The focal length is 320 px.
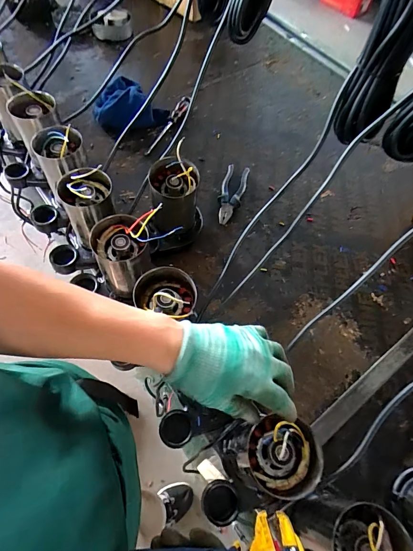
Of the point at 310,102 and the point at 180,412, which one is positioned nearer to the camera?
the point at 180,412

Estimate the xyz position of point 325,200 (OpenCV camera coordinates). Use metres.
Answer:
(0.306, -0.193, 0.827)

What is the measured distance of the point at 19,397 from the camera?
29.7cm

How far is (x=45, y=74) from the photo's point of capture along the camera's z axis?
2.761 ft

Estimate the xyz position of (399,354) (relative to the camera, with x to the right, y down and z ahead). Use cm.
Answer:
(37.6, 15.4, 62.3)

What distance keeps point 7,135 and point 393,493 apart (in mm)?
1046

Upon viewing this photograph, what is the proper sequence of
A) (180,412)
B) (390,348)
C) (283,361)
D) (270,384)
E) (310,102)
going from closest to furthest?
1. (270,384)
2. (283,361)
3. (180,412)
4. (390,348)
5. (310,102)

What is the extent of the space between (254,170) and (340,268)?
341 mm

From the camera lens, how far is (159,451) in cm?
131.4

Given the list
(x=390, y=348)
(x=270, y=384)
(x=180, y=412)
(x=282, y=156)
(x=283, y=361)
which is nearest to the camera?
(x=270, y=384)

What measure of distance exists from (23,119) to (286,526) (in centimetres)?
75.7

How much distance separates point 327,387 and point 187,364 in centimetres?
37.4

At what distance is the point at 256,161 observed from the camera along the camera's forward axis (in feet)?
2.834

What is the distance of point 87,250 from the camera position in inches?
25.66

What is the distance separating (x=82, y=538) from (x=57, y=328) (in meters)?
0.179

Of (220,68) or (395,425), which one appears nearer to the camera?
(395,425)

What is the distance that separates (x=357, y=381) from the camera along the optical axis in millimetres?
597

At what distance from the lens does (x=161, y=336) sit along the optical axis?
0.330 m

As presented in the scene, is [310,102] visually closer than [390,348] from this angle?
No

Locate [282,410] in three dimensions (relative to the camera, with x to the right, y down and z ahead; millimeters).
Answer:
(80, 143, 341)

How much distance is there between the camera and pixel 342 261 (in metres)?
0.723

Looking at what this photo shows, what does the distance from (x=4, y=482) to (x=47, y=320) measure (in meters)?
0.134

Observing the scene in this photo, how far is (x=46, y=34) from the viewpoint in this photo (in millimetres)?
1011
